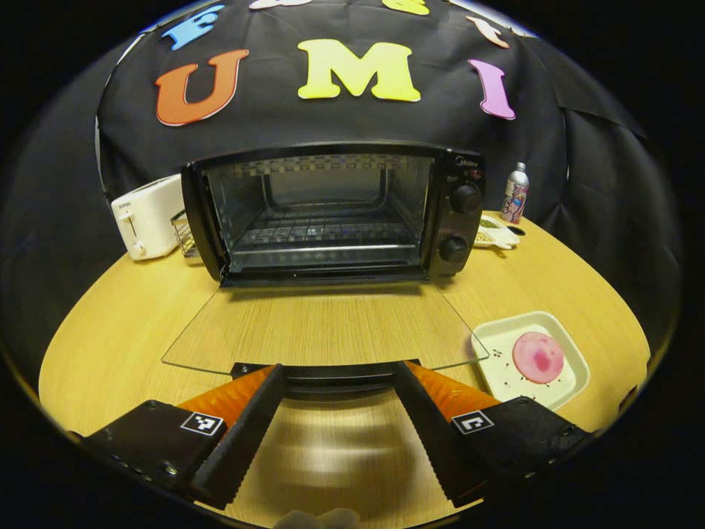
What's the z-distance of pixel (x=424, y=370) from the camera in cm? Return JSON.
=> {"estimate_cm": 12.4}
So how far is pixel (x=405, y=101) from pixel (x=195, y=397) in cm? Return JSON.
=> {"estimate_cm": 72.1}
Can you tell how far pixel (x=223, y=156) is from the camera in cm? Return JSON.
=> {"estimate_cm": 17.9}
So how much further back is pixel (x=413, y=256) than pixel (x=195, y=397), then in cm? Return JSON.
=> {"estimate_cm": 19.5}
